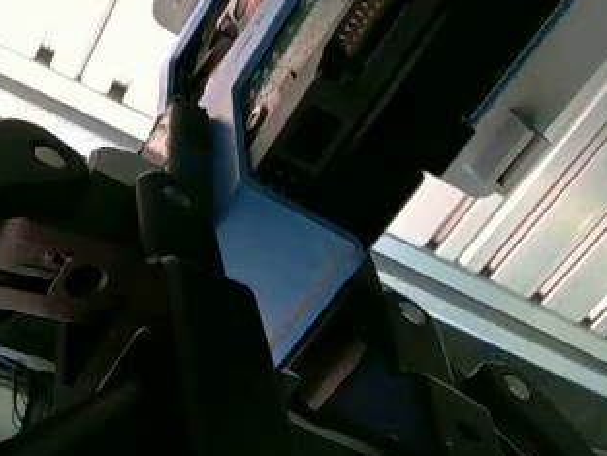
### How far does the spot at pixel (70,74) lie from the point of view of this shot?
roughly 14.8 inches

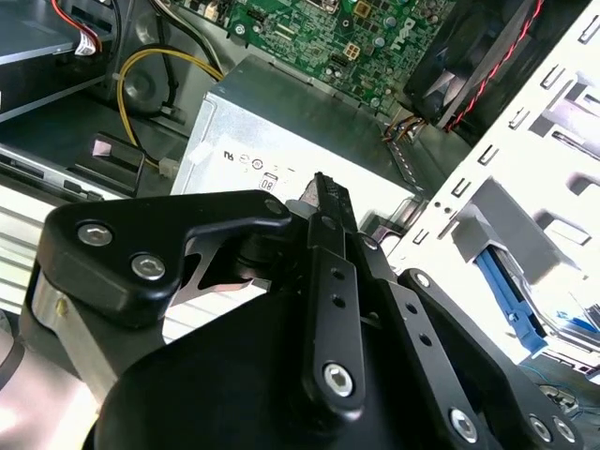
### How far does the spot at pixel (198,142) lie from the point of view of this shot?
roughly 8.3 inches

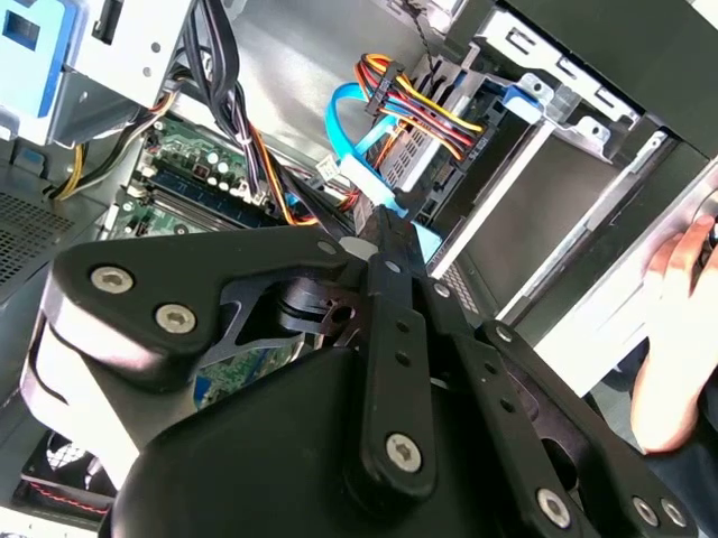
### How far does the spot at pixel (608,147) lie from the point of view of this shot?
roughly 7.9 inches

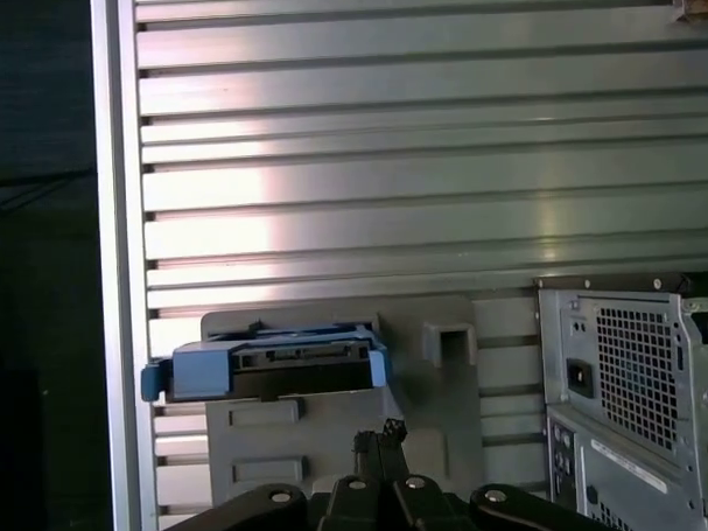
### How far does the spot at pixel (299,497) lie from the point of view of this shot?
roughly 4.1 inches

